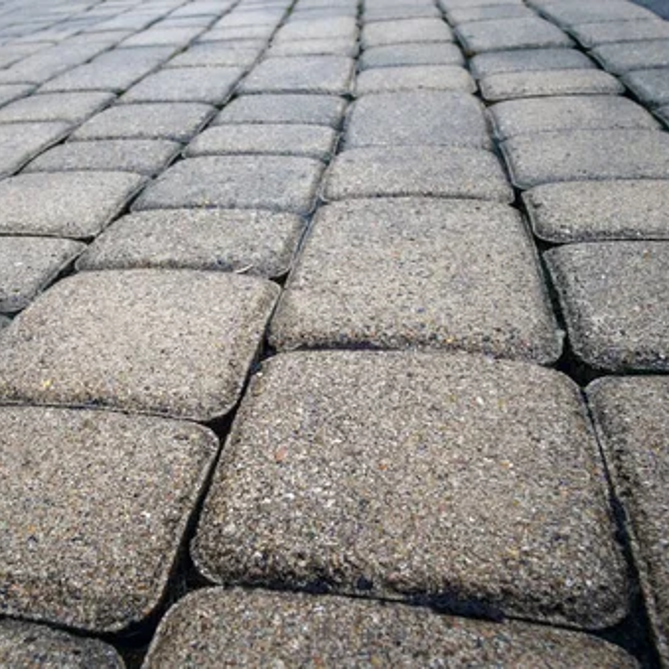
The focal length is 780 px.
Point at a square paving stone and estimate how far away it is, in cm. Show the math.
Pixel: (417, 486)
Edge pixels: (220, 462), (610, 514)
Span in pixels = sqrt((610 - 220)^2 + (514 - 462)^2) = 393 px
Real span: about 12.0 cm
Distance from the camera = focal length * real span / span in pixels = 780 * 12.0 / 393 = 23.8 cm
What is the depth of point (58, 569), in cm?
22.4
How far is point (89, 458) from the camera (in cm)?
26.0
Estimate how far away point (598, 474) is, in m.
0.24
